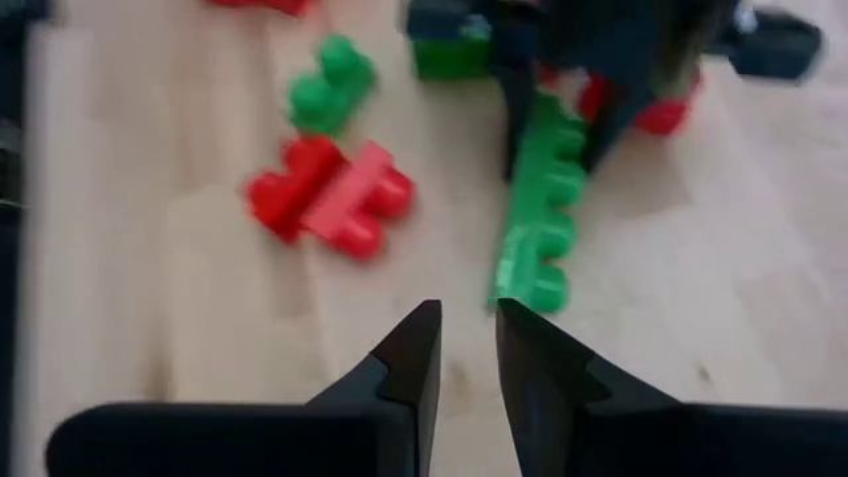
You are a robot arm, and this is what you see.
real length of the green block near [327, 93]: 6.0 centimetres
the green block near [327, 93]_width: 3.5 centimetres
